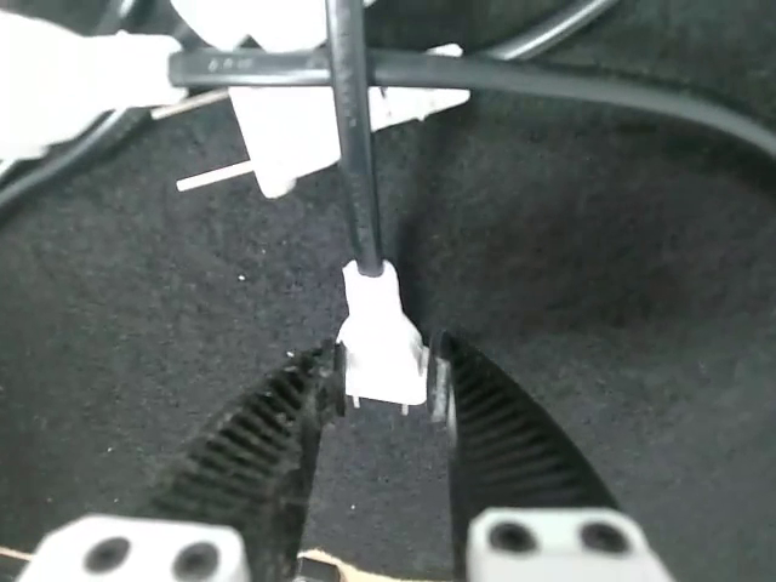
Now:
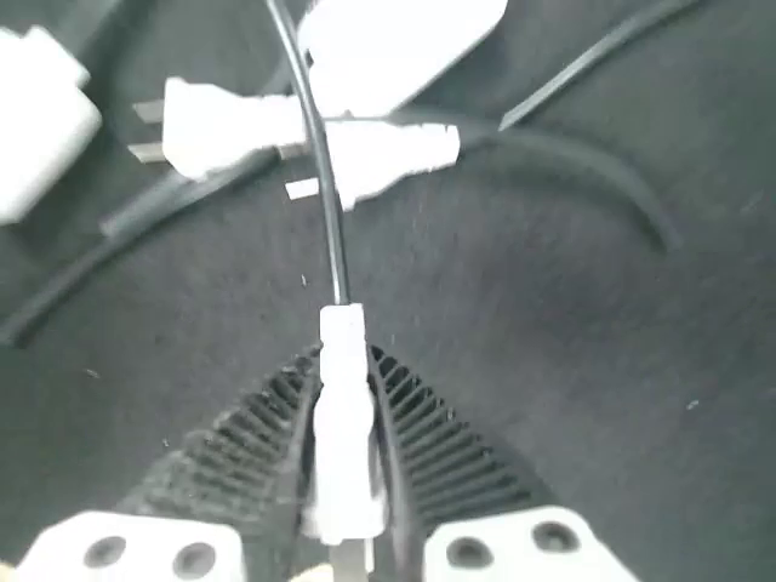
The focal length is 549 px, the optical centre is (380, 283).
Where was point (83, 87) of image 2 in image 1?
out of view
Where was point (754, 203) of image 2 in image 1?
out of view
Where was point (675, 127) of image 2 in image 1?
out of view
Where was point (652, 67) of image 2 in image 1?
out of view
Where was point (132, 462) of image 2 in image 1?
[75, 467]
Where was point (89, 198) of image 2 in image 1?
out of view
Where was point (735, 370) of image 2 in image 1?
out of view
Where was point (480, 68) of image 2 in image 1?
out of view
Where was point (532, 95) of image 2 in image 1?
out of view
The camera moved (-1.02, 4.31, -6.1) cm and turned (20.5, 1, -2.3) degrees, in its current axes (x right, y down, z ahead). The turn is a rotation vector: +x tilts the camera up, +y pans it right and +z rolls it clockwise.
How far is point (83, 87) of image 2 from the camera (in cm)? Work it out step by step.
In image 1: out of view, so can't triangulate
Estimated depth ≈ 17.0 cm
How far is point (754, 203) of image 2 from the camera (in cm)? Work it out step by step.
In image 1: out of view, so can't triangulate
Estimated depth ≈ 17.1 cm
